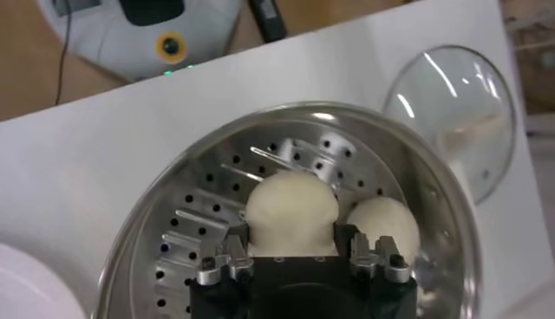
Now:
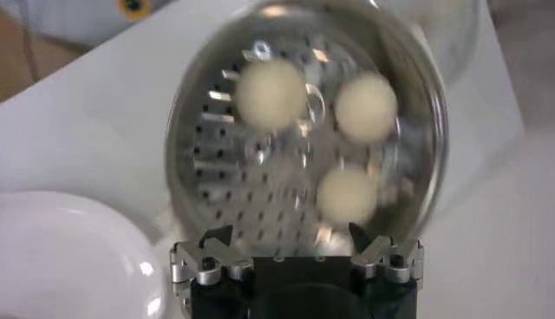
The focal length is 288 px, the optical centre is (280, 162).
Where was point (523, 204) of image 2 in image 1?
out of view
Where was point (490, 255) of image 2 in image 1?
out of view
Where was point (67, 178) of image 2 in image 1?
[17, 220]
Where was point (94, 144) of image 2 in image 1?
[64, 190]
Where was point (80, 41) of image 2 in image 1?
[117, 69]
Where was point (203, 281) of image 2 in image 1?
on the gripper
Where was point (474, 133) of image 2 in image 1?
[499, 284]
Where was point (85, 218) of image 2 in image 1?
[17, 273]
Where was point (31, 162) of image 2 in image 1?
out of view
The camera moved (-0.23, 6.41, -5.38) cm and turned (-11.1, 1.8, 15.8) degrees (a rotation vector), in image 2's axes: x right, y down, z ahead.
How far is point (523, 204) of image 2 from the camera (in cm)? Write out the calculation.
In image 1: out of view, so can't triangulate
Estimated depth ≈ 51.9 cm
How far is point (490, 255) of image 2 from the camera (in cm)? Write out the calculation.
In image 1: out of view, so can't triangulate
Estimated depth ≈ 47.7 cm
